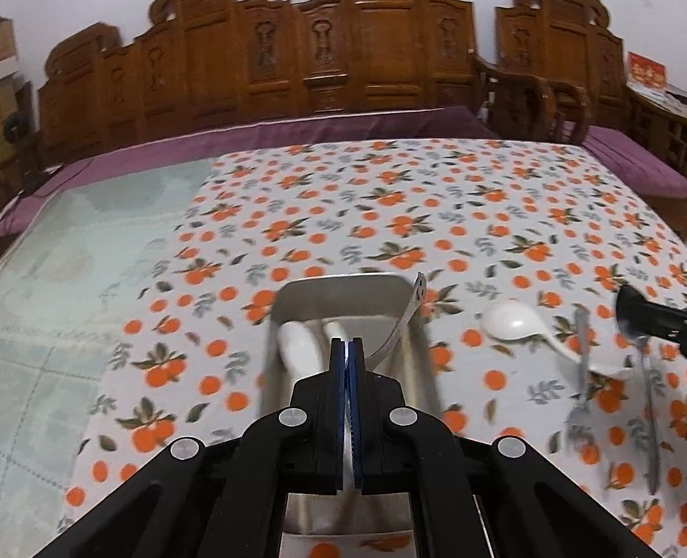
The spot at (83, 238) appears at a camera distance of 49.9 cm.
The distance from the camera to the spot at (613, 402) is 23.0 cm.
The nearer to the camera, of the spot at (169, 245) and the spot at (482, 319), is the spot at (482, 319).
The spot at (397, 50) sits 107.1 cm from the camera.
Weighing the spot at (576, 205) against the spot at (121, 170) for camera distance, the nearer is the spot at (576, 205).
